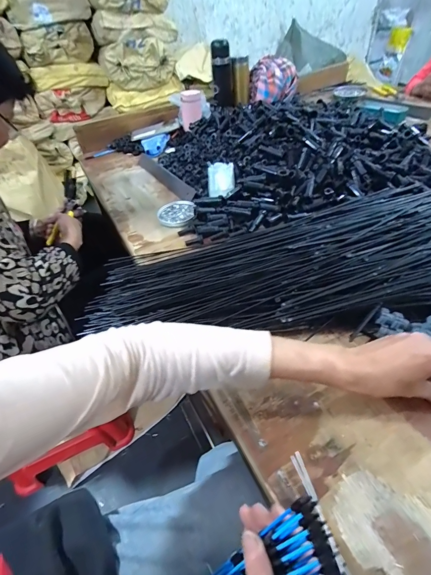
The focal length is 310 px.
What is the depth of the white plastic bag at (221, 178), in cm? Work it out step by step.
Opposite edges: (221, 162), (221, 196)
Actual span ~ 8.2 cm
Span in pixels = 196 - 162 = 34 px
Distance from the camera = focal length * actual span / span in pixels = 310 * 8.2 / 34 = 74.8 cm
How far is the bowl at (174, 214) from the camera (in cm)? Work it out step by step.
Opposite edges: (157, 214), (195, 214)
Actual span ~ 8.8 cm
Span in pixels = 195 - 157 = 38 px
Distance from the camera = focal length * actual span / span in pixels = 310 * 8.8 / 38 = 71.8 cm
